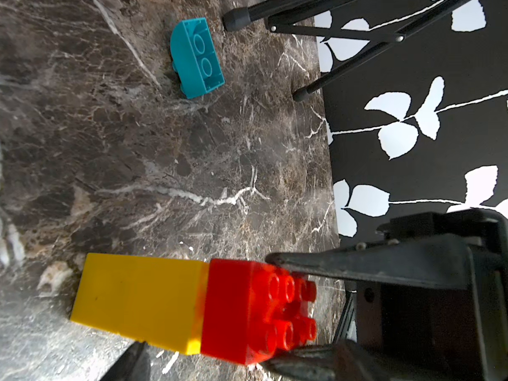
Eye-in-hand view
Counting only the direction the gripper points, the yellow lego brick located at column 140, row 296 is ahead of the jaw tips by 2.7 centimetres.
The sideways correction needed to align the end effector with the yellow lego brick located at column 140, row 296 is 4.2 centimetres left.
